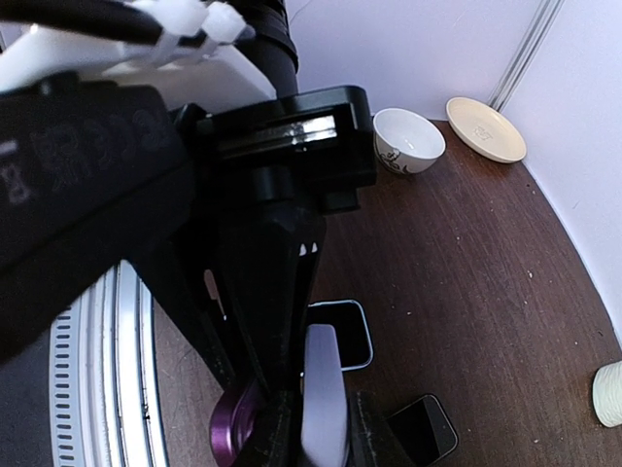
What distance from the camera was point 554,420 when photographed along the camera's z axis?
1.017 ft

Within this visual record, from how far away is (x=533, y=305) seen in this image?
0.408 m

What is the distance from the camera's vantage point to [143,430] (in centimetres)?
24.8

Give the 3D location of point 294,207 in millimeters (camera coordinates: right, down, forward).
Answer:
(-5, -6, 84)

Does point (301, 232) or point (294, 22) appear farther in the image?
point (294, 22)

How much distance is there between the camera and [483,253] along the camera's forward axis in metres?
0.445

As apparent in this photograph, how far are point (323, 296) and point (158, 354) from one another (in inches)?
7.50

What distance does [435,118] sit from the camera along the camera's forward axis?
67.2 centimetres

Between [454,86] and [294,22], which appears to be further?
[454,86]

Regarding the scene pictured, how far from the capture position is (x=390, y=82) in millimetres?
595

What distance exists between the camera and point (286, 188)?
8.3 cm

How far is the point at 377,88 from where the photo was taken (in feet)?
1.967

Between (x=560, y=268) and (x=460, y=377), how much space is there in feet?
0.997

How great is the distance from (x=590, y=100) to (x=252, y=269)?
0.703 m

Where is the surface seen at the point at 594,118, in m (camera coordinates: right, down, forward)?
(0.531, -0.215, 0.446)

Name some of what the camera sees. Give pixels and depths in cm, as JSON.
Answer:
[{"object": "white bowl", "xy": [408, 139], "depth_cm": 50.5}, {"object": "purple phone", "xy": [228, 434], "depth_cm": 7.5}, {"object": "lavender case", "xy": [323, 394], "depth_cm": 8.0}]

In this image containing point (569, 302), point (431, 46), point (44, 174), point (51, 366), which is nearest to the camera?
point (44, 174)

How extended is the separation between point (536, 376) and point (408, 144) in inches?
15.75
